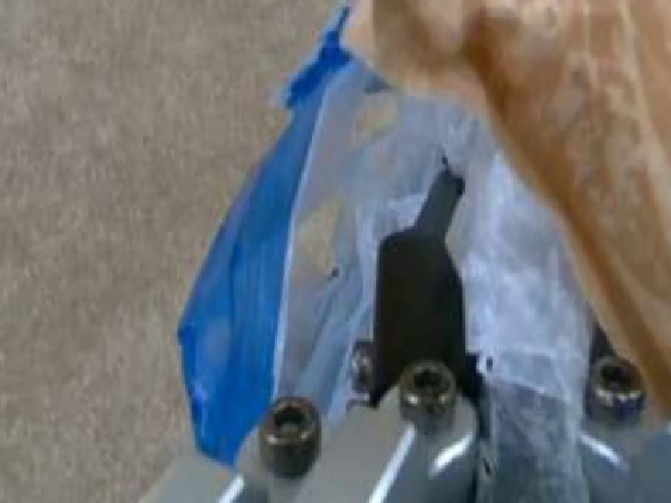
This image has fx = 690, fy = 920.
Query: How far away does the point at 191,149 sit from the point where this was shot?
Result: 56.6 centimeters
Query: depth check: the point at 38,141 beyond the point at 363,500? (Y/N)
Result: Y
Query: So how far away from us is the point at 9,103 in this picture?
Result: 54.5 centimeters
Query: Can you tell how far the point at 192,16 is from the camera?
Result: 62.2 centimeters
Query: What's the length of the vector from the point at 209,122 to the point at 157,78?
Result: 5.2 centimeters
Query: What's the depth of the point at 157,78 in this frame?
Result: 58.6 centimeters
